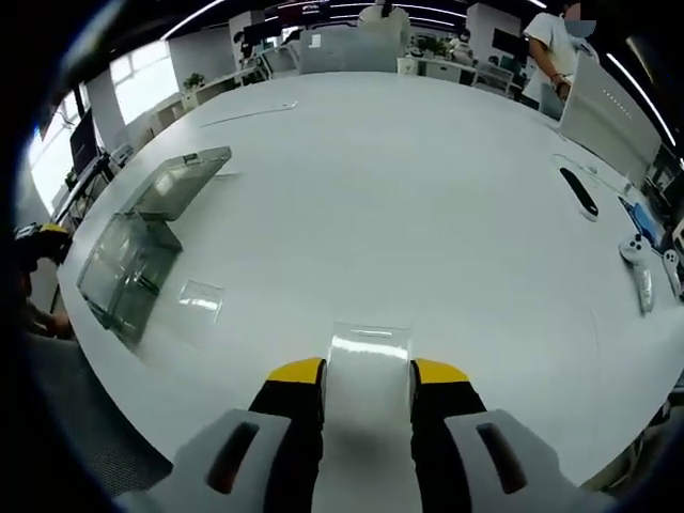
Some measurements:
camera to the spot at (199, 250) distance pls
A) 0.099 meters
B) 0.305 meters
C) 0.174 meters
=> C
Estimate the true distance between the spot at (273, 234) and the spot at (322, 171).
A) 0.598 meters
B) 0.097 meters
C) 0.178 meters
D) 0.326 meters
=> B
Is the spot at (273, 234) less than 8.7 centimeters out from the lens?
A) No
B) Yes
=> A
